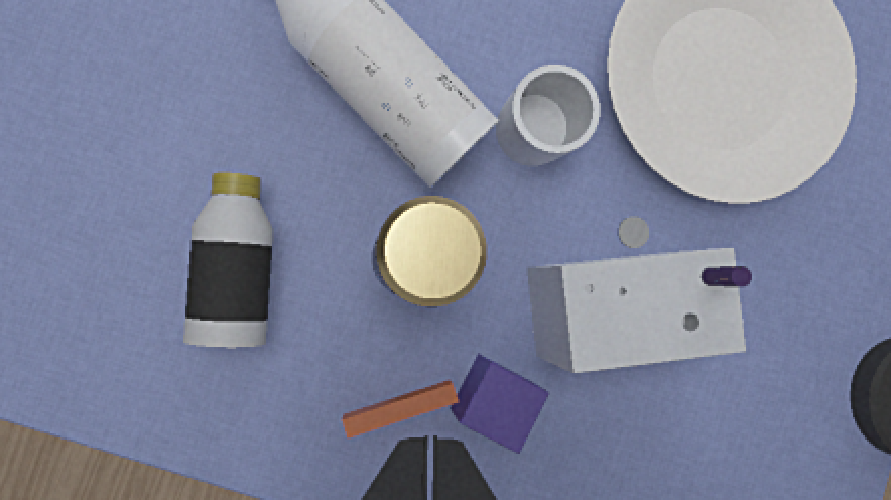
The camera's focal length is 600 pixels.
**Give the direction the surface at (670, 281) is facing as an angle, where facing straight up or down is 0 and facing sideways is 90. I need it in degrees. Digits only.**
0

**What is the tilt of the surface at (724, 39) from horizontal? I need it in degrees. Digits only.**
0

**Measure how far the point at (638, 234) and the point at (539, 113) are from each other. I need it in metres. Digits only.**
0.11

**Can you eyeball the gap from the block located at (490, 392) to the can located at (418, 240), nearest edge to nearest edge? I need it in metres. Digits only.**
0.05

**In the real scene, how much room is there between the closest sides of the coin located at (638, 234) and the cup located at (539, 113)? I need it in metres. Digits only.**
0.07

